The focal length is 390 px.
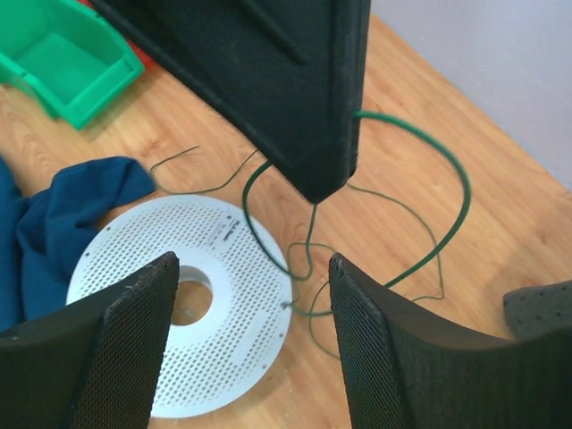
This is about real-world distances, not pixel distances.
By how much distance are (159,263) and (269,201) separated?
0.338m

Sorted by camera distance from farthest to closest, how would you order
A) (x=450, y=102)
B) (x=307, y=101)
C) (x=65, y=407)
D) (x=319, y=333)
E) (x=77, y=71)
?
(x=450, y=102)
(x=77, y=71)
(x=319, y=333)
(x=307, y=101)
(x=65, y=407)

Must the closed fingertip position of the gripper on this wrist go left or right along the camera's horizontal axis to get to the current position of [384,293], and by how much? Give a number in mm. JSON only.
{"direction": "right", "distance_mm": 39}

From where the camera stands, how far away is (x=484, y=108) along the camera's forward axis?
22.09 inches

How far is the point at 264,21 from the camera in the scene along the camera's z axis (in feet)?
0.274

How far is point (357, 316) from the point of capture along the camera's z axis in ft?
0.345

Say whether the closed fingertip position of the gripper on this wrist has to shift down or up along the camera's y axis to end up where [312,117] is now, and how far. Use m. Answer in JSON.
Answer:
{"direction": "up", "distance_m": 0.042}

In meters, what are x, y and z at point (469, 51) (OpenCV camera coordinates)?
(0.250, -0.223, 0.532)

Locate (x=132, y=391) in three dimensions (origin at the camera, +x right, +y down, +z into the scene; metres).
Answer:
(-0.040, 0.047, 0.099)

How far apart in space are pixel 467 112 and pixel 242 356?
0.465 meters

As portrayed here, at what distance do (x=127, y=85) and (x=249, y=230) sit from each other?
0.268 m

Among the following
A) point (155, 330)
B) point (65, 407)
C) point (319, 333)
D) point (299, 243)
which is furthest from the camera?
point (299, 243)

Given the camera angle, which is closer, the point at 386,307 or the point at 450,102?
the point at 386,307

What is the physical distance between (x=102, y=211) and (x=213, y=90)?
0.356 m

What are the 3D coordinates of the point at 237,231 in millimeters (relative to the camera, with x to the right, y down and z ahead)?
(-48, 17, 373)

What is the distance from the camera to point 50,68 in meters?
0.494

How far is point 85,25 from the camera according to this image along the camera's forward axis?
46.2 cm

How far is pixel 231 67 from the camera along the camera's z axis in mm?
91

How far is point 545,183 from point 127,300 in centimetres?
58.6

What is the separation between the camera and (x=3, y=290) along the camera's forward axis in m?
0.322

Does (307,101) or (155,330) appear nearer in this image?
(307,101)

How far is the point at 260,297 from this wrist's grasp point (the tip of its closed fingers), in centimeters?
21.1

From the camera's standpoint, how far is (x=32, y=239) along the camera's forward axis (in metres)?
0.344

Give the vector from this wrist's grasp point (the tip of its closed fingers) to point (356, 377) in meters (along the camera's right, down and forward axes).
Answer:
(0.033, 0.027, -0.041)

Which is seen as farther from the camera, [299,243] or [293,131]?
[299,243]

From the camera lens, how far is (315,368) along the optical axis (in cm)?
39.6

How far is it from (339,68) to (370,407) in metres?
0.079
